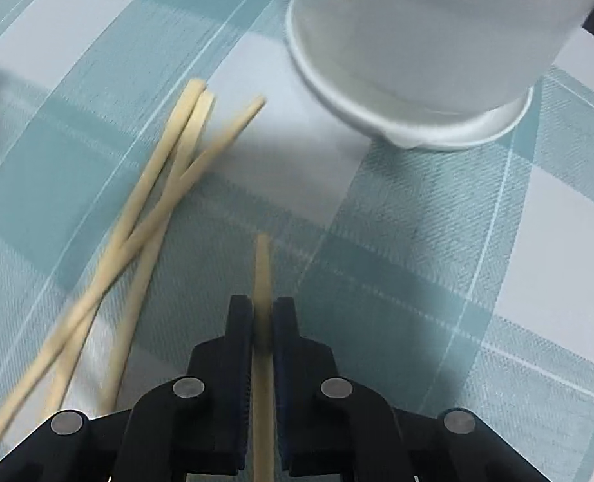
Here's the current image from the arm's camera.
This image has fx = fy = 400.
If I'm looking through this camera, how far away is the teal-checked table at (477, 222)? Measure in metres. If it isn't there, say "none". 0.145
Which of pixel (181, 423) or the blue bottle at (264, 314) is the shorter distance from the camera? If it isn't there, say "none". none
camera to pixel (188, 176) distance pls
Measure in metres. 0.144
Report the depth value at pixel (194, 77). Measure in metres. 0.156
